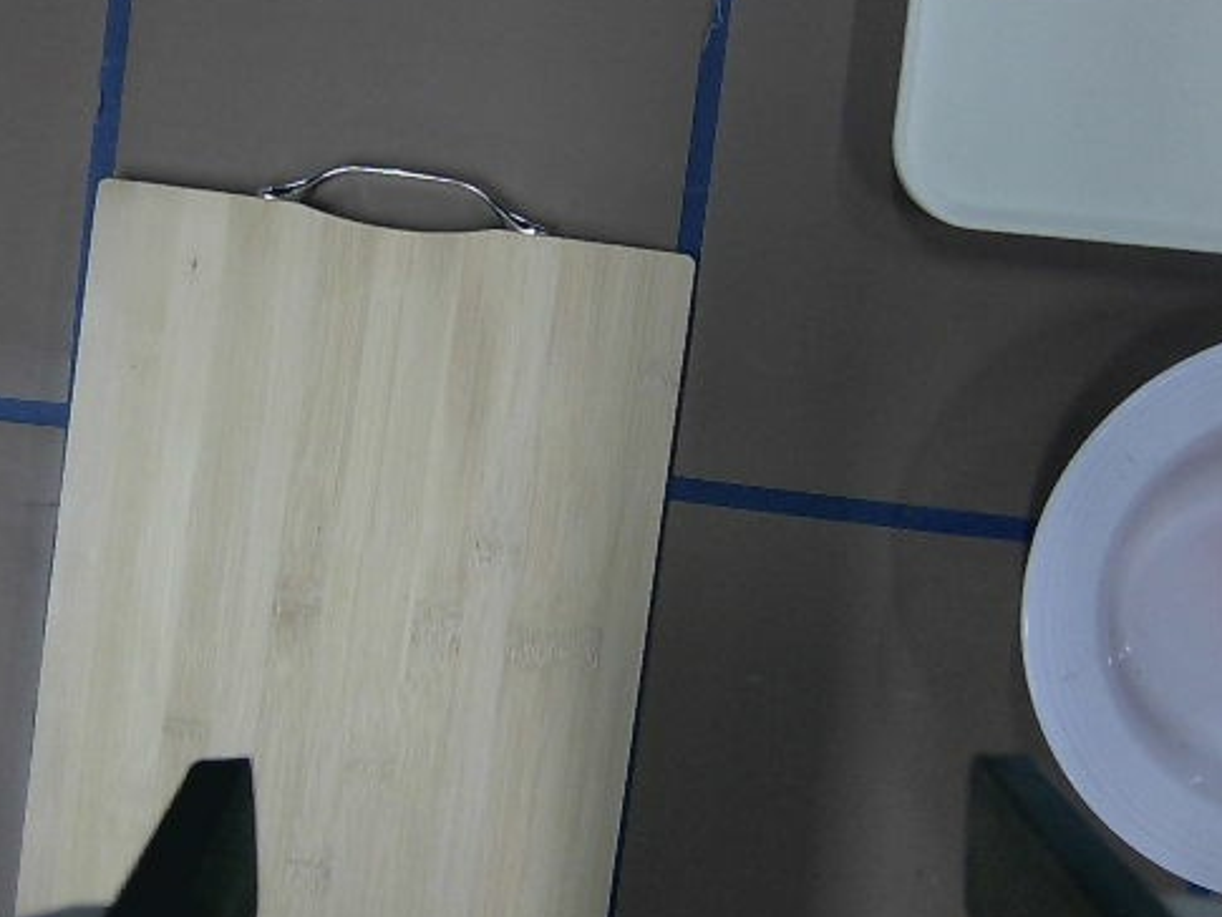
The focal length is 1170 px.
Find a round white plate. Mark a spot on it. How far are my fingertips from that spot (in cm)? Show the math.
Where the fingertips would meet: pixel (601, 789), depth ≈ 16.0 cm
Round white plate: pixel (1172, 716), depth ≈ 46.5 cm
Forward = object depth - fingertip depth = 46.5 - 16.0 = 30.5 cm
Right of the fingertips ≈ 25.2 cm
Down from the fingertips ≈ 8.1 cm
Straight-line distance = √(forward² + right² + down²) = √(30.5² + 25.2² + 8.1²) = 40.4 cm
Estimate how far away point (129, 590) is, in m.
0.482
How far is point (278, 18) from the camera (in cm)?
47.9
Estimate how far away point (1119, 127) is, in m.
0.464
